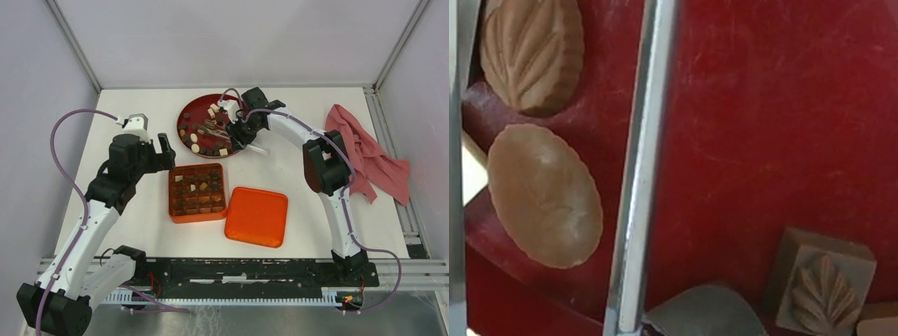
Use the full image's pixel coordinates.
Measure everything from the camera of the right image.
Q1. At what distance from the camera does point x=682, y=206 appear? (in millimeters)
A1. Point x=682, y=206 sits about 165 millimeters away.

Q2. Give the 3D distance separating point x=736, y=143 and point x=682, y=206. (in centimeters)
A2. The distance is about 2.0 centimeters.

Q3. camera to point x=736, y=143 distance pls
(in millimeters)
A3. That's 163 millimeters.

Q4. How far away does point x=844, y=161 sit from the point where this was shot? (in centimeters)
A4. About 16.4 centimeters from the camera.

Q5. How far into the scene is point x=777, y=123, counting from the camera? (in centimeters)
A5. Around 16.3 centimeters.

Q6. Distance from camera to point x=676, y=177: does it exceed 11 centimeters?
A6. yep

